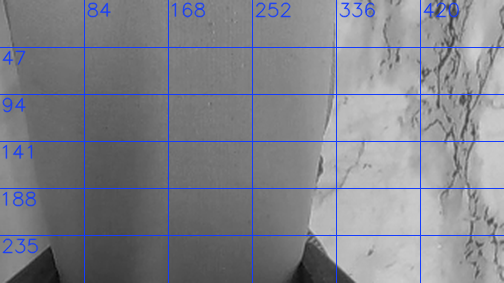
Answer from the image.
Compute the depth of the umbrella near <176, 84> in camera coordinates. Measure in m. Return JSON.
{"value_m": 0.112}

